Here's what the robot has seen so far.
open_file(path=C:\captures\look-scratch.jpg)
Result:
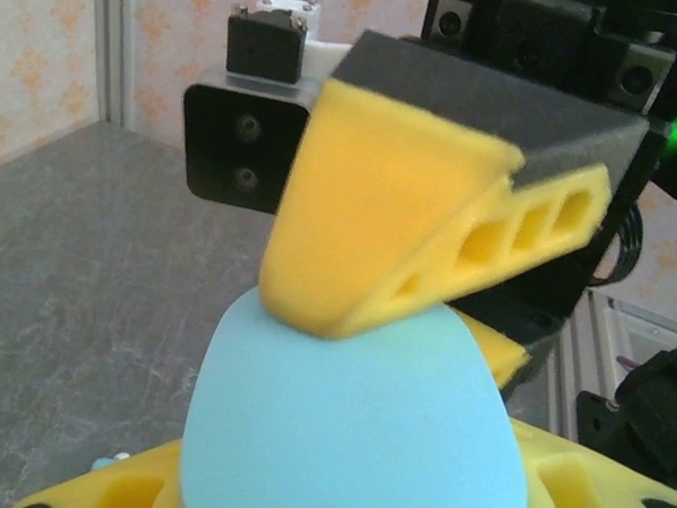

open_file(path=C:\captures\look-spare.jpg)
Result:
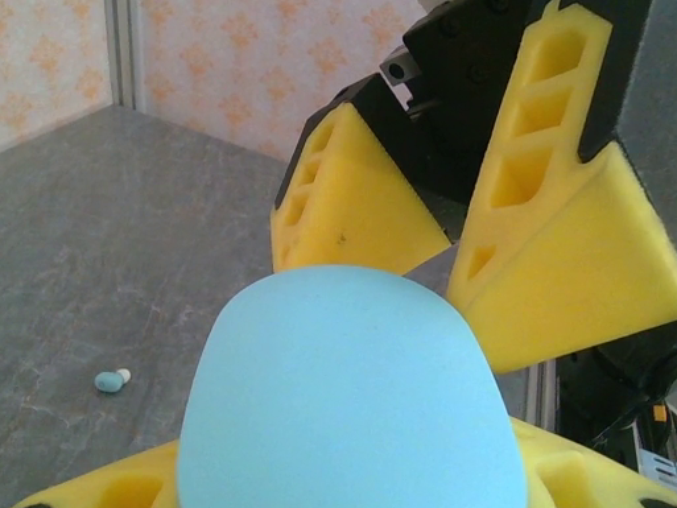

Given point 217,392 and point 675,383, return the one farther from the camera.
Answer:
Point 675,383 is the more distant one.
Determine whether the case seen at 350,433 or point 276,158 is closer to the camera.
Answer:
Pretty sure it's the case seen at 350,433.
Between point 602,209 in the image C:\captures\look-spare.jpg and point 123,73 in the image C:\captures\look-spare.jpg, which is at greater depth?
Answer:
It would be point 123,73 in the image C:\captures\look-spare.jpg.
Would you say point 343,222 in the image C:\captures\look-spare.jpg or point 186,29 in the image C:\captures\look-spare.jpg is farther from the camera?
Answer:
Point 186,29 in the image C:\captures\look-spare.jpg is the more distant one.
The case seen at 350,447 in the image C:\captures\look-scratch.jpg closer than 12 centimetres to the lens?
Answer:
Yep.
